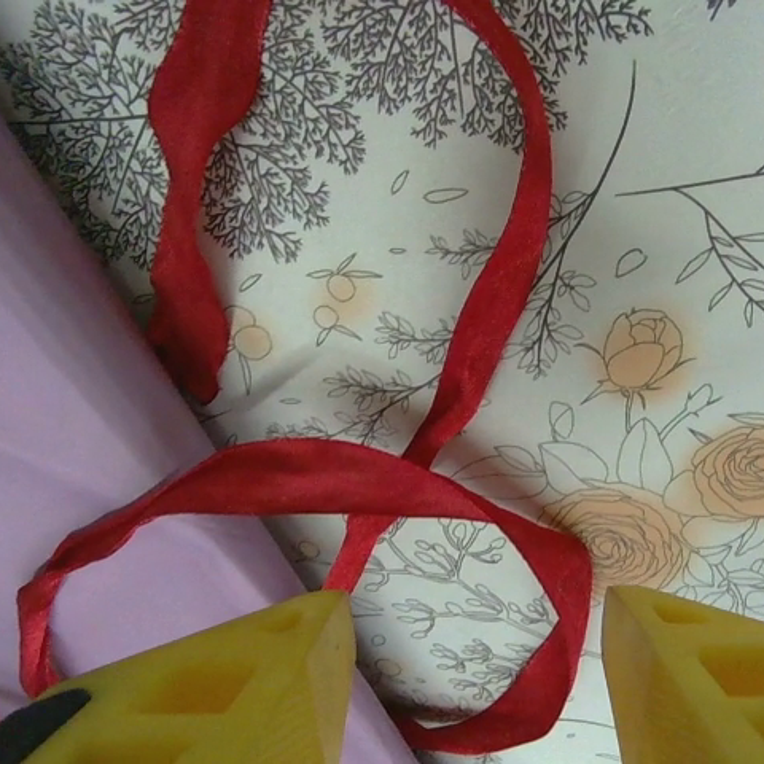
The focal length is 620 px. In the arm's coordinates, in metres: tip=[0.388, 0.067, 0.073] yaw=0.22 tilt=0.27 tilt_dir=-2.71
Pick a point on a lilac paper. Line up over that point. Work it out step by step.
Lilac paper: at (72, 420)
Where the gripper would land: (543, 414)
Offset right in the picture: about -0.101 m
Offset up in the picture: about 0.004 m
Picture right, in the arm's axes = (cos(yaw), sin(yaw)) = (cos(0.22), sin(0.22)) = (0.976, 0.218)
Picture up, in the arm's axes = (-sin(yaw), cos(yaw)) = (-0.218, 0.976)
Move = offset right * picture right + offset up * picture up = -0.101 * (0.976, 0.218) + 0.004 * (-0.218, 0.976) = (-0.099, -0.018) m
Goal = tip + move = (0.388, 0.067) + (-0.099, -0.018) = (0.289, 0.049) m
Distance to move = sqrt((-0.099)^2 + (-0.018)^2) = 0.101 m
Lined up before the move (within 0.02 m)? 0.101 >= 0.02, so no
